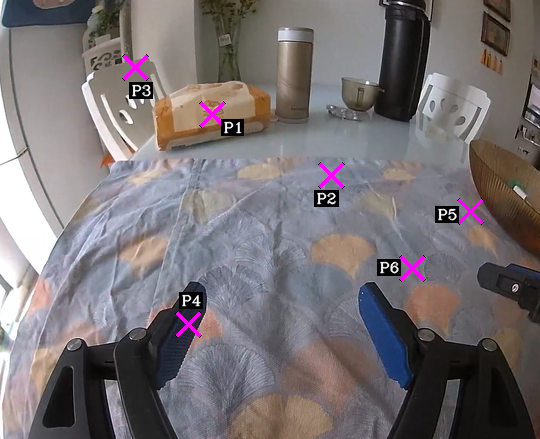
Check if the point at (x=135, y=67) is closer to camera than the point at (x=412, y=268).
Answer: no
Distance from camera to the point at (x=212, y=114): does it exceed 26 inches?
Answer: no
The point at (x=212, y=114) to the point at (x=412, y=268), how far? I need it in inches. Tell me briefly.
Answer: The distance is about 13.5 inches.
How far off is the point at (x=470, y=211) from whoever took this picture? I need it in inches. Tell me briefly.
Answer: Somewhere near 9.6 inches.
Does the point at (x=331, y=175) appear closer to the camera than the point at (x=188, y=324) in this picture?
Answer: no
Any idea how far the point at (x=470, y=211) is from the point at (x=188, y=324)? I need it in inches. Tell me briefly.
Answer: Straight line: 13.5 inches.
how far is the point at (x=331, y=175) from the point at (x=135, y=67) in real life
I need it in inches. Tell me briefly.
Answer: roughly 25.1 inches
